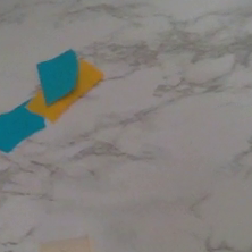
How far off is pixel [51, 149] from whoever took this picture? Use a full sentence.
Pixel [51, 149] sits 0.363 m from the camera.

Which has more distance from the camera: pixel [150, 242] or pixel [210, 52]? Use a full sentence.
Between pixel [150, 242] and pixel [210, 52], the one that lies farther from the camera is pixel [210, 52].

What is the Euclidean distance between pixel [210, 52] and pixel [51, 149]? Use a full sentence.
The real-world distance between pixel [210, 52] and pixel [51, 149] is approximately 0.150 m.

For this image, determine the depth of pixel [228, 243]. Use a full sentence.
Looking through the camera, pixel [228, 243] is about 0.277 m away.

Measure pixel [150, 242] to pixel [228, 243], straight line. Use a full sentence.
Taking depth into account, pixel [150, 242] and pixel [228, 243] are 0.050 m apart.

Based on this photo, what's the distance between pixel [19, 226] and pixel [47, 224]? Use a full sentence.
The distance from pixel [19, 226] to pixel [47, 224] is 0.023 m.

